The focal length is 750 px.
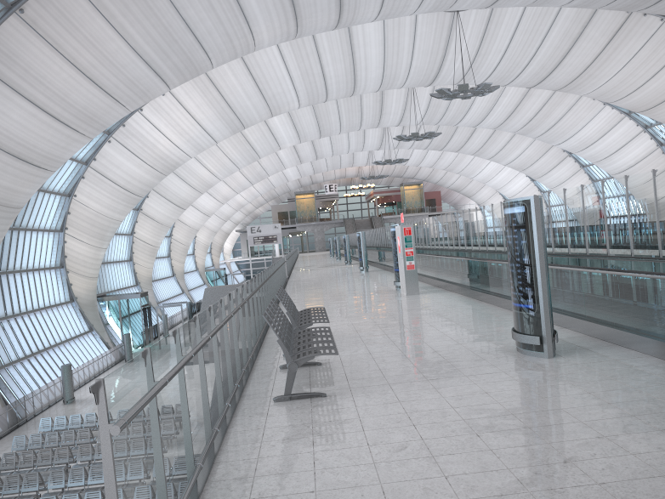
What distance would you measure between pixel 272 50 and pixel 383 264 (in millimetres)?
15416

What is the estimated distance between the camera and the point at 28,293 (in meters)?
41.6

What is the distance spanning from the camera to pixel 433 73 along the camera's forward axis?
4970 centimetres

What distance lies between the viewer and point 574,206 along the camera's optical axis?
47.5ft

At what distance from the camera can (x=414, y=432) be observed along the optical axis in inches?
235

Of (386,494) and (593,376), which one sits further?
(593,376)

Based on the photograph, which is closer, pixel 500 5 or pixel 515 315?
pixel 515 315

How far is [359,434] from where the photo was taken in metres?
6.07

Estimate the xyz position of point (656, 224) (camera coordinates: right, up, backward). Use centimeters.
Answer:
(488, 37, -1116)

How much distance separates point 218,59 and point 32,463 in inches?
714

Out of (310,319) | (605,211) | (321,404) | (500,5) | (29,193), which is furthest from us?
(500,5)

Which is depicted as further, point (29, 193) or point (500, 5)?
point (500, 5)

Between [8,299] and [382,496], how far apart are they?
38.0 m

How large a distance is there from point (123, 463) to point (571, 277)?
8.40 meters

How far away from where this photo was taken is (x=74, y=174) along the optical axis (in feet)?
146

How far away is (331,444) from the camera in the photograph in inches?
231

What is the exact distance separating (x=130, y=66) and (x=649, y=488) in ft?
93.6

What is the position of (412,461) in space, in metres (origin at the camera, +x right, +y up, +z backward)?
(0.55, -1.47, -5.23)

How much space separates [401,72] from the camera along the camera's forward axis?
161ft

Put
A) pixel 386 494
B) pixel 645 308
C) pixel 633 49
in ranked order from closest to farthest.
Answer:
pixel 386 494
pixel 645 308
pixel 633 49

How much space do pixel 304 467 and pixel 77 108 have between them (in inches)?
1088

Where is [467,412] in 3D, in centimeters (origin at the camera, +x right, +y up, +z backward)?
(116, -140, -644)

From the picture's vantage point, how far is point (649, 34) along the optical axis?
45099 mm
